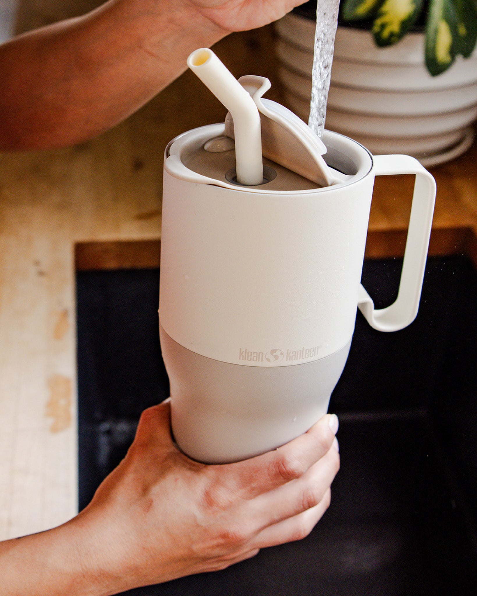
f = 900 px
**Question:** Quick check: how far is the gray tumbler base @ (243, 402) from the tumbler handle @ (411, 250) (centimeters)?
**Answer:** 12 centimeters.

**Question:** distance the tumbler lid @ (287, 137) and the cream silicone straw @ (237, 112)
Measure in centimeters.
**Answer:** 3 centimeters.

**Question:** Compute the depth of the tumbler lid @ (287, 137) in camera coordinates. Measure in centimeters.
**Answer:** 42 centimeters.

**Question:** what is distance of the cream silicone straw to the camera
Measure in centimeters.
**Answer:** 41 centimeters.

